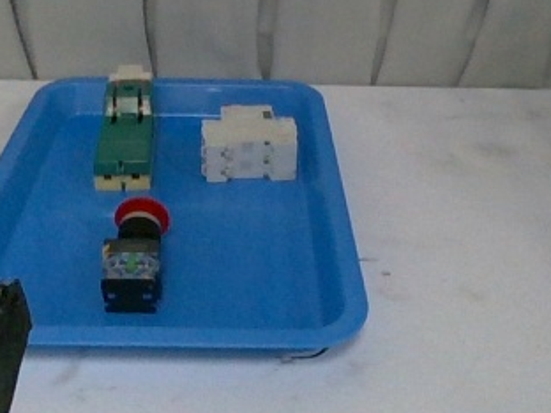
**Question:** So how far away from us is the spot at (528, 172) in this picture in centimetres? Roughly is fine.
**Answer:** 61 centimeters.

**Question:** Give me the direct distance from the spot at (295, 37) to the spot at (110, 311). Use centimetres. Roughly is fine.
**Answer:** 35 centimeters.

**Question:** From this vantage point, how far off is the spot at (295, 37) in centimetres? Roughly is fine.
**Answer:** 69 centimeters.

**Question:** between the spot at (110, 311) and the spot at (269, 133) which is further from camera
**Answer:** The spot at (269, 133).

**Question:** So how far is the spot at (299, 285) from the spot at (269, 133) in centimetres? Roughly is fine.
**Answer:** 14 centimeters.

